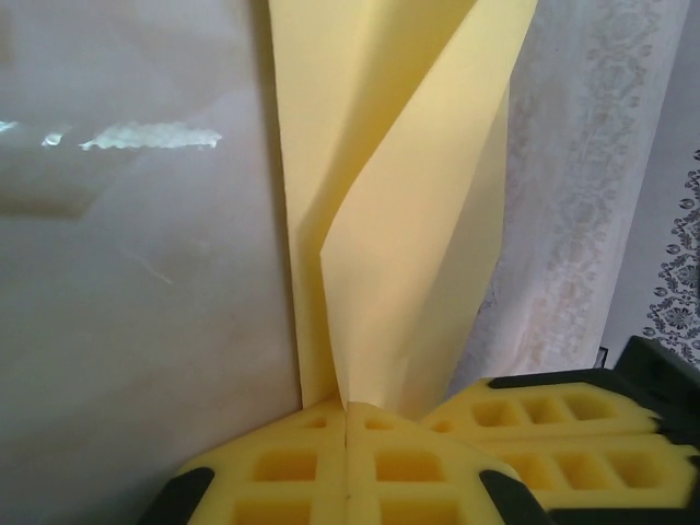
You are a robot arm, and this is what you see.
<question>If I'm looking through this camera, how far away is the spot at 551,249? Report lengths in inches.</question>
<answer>8.7 inches.</answer>
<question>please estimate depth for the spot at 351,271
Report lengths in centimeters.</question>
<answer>8.8 centimeters.</answer>
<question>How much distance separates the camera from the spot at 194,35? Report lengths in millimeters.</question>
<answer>53 millimeters.</answer>
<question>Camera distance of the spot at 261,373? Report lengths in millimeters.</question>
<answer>77 millimeters.</answer>
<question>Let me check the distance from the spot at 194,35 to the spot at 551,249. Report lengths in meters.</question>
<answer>0.211 meters.</answer>
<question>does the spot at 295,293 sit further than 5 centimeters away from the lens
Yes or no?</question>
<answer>Yes.</answer>
